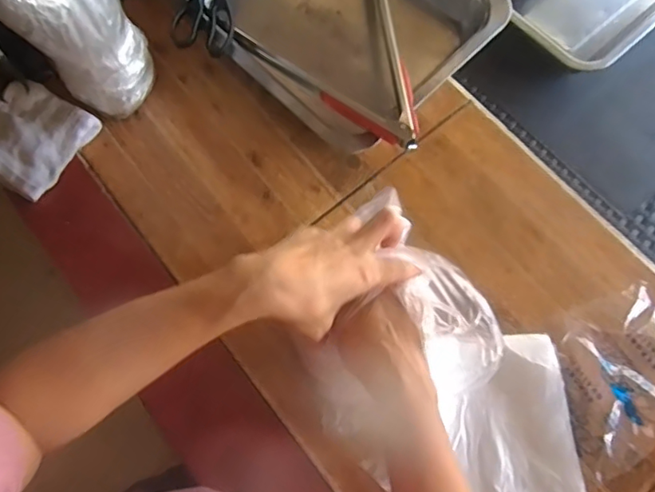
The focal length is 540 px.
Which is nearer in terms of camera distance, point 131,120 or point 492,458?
point 492,458

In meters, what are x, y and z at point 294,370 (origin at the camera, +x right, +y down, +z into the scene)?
(-0.035, 0.126, 0.543)

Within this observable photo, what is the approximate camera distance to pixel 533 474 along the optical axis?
1.734 feet

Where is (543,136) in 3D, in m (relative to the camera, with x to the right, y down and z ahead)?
(0.282, -0.144, 0.734)

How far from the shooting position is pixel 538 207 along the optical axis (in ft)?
1.988

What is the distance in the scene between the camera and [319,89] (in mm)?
588

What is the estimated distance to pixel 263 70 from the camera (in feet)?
2.009

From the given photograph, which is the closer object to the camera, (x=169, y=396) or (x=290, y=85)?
(x=169, y=396)

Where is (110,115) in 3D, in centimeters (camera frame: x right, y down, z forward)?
(-26.0, -15.6, 61.4)

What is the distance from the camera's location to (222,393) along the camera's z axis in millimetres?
534

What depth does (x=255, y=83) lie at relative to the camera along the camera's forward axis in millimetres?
636

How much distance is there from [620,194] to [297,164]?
410 mm

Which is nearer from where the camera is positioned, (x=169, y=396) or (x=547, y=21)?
(x=169, y=396)

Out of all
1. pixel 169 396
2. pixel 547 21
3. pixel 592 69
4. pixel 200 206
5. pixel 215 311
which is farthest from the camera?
pixel 547 21

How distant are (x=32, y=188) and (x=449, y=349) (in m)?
0.488

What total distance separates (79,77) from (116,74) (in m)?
0.039

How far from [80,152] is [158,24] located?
0.619ft

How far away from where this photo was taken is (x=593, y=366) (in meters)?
0.562

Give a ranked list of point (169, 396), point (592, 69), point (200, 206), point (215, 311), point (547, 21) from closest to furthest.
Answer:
point (215, 311), point (169, 396), point (200, 206), point (592, 69), point (547, 21)

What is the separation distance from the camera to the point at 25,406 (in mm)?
355

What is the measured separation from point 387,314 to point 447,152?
0.268 metres

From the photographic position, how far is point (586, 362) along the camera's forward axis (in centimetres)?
56.4

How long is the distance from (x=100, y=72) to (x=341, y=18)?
12.13 inches
